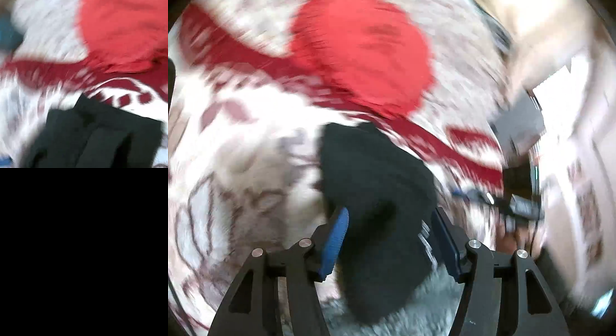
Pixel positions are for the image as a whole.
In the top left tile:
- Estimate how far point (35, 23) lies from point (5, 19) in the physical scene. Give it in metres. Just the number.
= 0.433
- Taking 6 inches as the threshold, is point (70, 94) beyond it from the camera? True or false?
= True
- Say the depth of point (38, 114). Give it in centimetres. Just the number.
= 39.5
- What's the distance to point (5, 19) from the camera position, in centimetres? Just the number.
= 104.2
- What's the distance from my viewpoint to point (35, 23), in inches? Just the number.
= 31.1
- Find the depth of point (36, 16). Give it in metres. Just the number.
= 0.762
